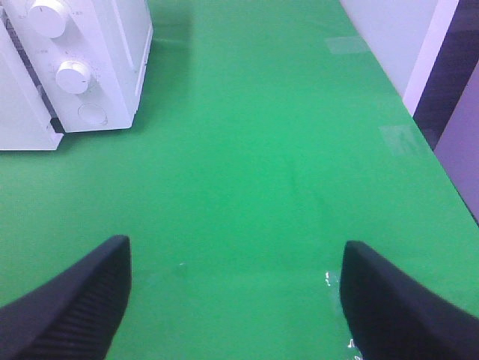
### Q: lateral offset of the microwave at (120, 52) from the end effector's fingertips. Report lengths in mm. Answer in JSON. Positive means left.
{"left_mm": 143}

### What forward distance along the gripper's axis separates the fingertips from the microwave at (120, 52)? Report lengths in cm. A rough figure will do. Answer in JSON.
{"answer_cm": 40}

